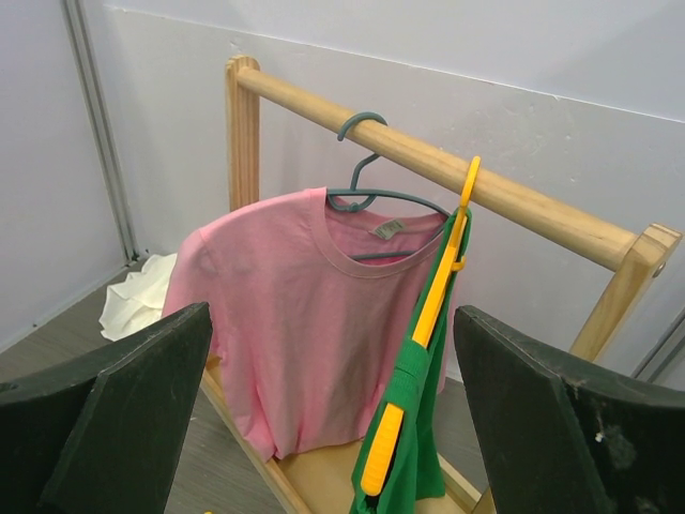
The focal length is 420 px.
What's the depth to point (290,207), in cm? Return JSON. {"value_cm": 44.6}
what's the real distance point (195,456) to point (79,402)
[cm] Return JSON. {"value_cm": 72.7}
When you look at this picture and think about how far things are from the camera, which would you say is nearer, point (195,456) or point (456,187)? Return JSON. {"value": "point (456,187)"}
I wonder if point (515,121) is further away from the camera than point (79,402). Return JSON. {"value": true}
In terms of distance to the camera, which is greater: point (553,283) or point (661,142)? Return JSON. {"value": "point (553,283)"}
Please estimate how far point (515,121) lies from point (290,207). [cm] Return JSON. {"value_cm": 38.1}
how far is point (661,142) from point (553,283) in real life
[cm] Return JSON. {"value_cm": 26.5}
